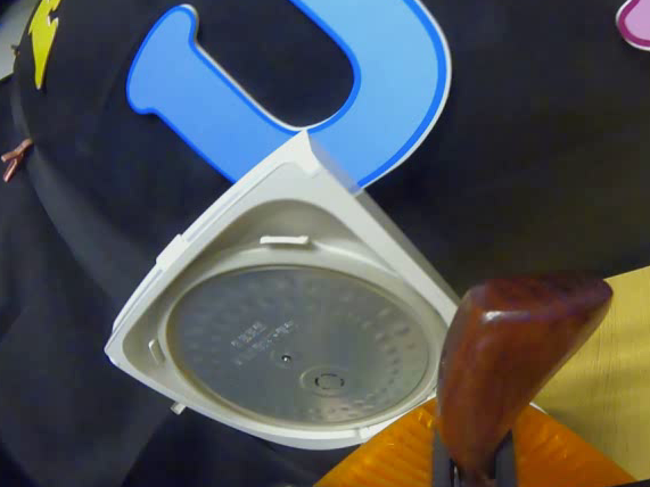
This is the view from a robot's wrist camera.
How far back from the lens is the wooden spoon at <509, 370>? The distance between the lens and the wooden spoon at <509, 370> is 66 mm.
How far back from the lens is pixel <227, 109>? The distance between the lens and pixel <227, 109> is 302 mm.
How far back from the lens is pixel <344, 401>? The distance between the lens and pixel <344, 401> is 256 mm.
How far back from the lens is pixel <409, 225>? The distance between the lens and pixel <409, 225> is 358 mm.
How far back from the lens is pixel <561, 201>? The distance between the lens and pixel <561, 201> is 277 mm.
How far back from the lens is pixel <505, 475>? The distance between the lens and pixel <505, 475> is 71 mm.
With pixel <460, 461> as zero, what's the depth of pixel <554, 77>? Subtracting the depth of pixel <460, 461> from that of pixel <554, 77> gives 107 mm.
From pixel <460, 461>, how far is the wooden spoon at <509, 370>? Straight-line distance, pixel <460, 461> to the wooden spoon at <509, 370>: 47 mm.
